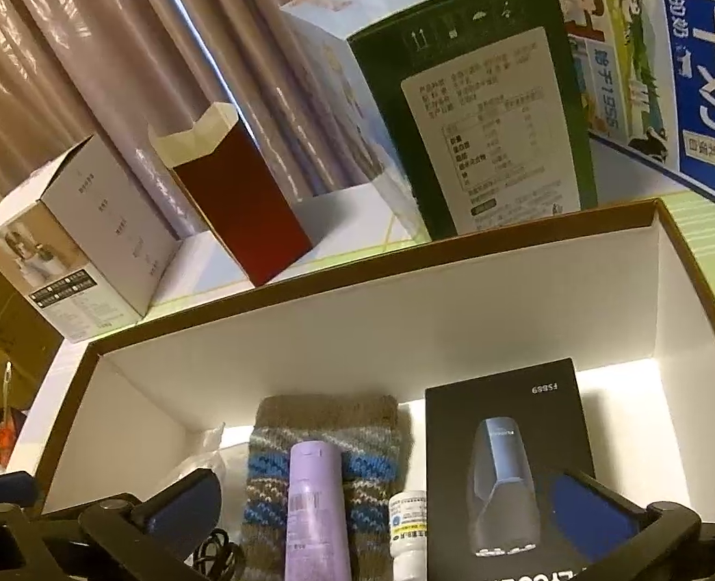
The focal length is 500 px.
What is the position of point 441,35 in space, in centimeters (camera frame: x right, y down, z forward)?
(4.2, -13.5, 24.2)

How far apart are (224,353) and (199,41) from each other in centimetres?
113.0

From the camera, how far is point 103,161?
50.4 cm

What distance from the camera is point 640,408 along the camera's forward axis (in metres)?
0.24

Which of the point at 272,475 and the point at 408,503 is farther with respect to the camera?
the point at 272,475

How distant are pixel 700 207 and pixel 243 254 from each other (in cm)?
38.0

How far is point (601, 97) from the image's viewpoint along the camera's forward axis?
1.261 ft

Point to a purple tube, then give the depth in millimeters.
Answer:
(315, 534), 237 millimeters

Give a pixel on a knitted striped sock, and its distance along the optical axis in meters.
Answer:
(372,494), 0.261 meters

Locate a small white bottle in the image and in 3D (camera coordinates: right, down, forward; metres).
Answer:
(409, 534), at (0.024, 0.118, 0.227)

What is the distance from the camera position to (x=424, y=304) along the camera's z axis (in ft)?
0.82

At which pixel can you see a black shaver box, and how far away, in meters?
(508, 466), 0.211 meters

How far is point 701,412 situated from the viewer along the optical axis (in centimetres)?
17.7

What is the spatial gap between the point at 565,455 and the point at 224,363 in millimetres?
199

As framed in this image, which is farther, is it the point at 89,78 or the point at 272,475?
the point at 89,78

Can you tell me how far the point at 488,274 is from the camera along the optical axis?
23.0 centimetres

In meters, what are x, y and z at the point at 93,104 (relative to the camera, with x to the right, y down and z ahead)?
(-0.753, -0.549, 1.256)

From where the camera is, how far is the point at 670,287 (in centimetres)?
20.0

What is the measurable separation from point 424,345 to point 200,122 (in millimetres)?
308

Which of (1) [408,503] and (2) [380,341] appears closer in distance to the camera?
(1) [408,503]

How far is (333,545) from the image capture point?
9.18 inches
